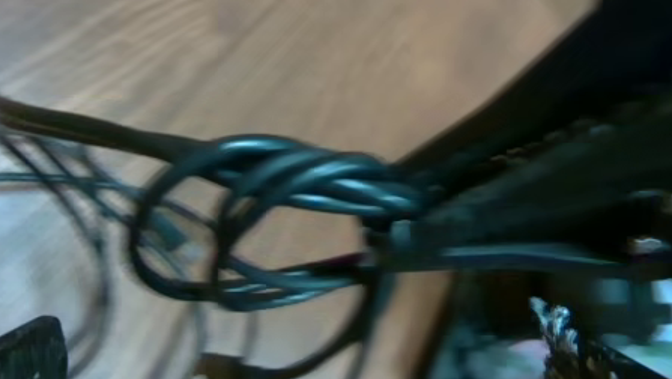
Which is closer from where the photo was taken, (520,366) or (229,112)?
(229,112)

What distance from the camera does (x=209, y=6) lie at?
387mm

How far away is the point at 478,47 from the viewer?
62.0 cm

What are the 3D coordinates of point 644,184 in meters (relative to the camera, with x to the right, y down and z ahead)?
(0.061, -0.001, 0.098)

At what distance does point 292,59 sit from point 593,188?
35.7 centimetres

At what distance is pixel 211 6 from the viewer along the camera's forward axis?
387 millimetres

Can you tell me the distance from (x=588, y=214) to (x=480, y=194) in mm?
25

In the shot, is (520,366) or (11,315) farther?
(520,366)

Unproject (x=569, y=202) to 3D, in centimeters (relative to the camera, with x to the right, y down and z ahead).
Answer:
(4.8, 0.3, 10.4)

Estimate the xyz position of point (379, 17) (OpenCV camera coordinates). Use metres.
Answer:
(0.046, -0.183, 0.515)

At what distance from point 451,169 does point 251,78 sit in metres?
0.307

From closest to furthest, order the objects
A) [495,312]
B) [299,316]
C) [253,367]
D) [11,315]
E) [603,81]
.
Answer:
[603,81] → [11,315] → [253,367] → [299,316] → [495,312]

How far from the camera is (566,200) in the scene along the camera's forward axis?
0.103 m

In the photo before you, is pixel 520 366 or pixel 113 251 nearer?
pixel 113 251

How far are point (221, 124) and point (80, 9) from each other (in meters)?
0.123

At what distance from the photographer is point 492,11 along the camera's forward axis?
66.7 centimetres

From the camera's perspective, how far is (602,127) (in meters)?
0.102

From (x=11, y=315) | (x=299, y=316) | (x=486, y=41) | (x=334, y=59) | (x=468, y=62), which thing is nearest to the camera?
(x=11, y=315)

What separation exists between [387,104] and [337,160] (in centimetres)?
39.4

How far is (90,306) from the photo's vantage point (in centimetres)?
28.2

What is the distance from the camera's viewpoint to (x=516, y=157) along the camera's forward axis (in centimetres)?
11.2

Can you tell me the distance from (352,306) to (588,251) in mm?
291

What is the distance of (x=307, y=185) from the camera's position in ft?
0.329
